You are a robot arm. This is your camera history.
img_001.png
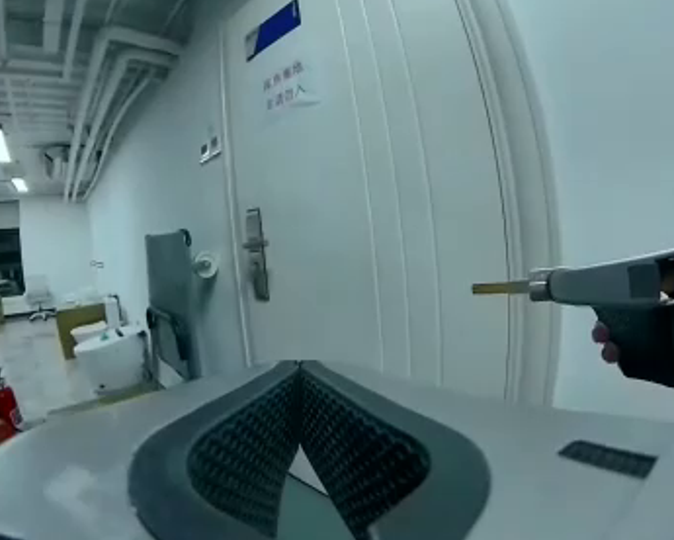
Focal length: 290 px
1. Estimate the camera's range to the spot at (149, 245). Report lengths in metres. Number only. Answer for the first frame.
1.446
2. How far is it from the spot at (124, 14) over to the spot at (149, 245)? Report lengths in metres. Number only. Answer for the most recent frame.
1.365
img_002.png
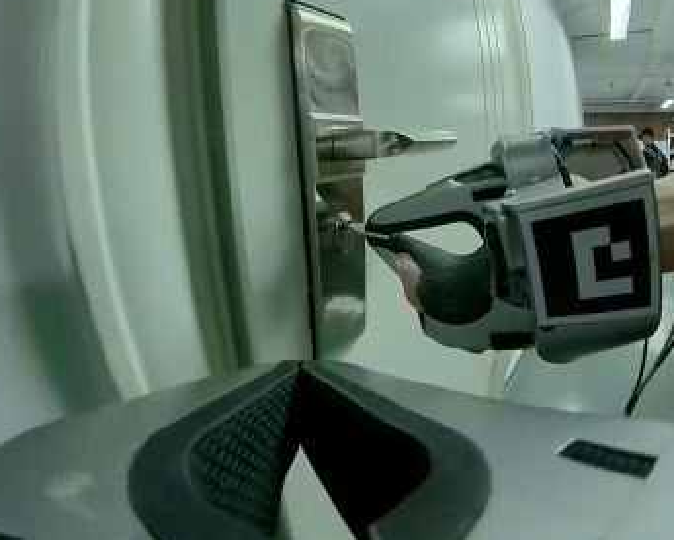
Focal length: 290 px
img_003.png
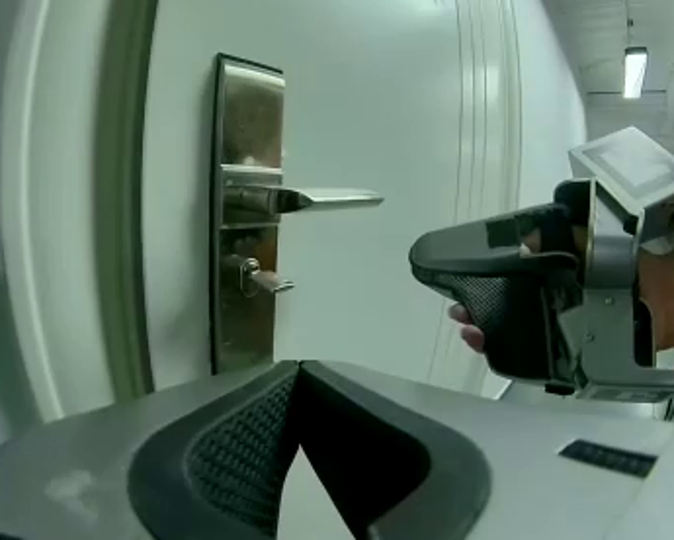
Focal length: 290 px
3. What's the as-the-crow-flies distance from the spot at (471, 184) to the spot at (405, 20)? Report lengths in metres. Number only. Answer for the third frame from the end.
0.434
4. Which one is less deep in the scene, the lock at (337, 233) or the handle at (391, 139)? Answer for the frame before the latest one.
handle
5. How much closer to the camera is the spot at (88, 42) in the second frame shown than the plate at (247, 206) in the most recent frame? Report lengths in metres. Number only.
0.141
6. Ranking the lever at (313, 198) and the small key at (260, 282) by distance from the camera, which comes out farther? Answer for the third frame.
small key
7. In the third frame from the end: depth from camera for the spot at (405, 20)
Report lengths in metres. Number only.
0.563
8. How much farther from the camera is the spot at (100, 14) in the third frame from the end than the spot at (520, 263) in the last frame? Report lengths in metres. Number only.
0.815
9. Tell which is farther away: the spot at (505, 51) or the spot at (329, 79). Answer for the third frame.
spot at (505, 51)
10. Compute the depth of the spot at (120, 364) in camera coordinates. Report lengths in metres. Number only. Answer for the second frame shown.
0.172
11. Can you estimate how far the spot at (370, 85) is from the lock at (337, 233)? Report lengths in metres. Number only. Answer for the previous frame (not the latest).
0.154
